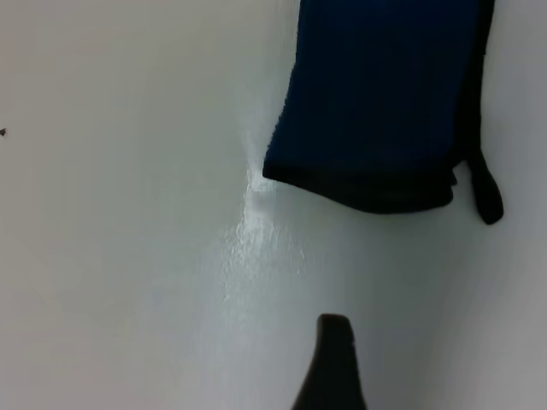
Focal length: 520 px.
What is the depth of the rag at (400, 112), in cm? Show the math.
Real size: about 10.8 cm
Edges: (282, 112), (480, 112)
Size in the image = 480 - 282 = 198 px
Depth = focal length * real size / size in the image = 520 * 10.8 / 198 = 28.4 cm
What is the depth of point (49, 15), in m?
0.283
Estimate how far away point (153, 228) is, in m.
0.295
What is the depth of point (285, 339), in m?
0.301
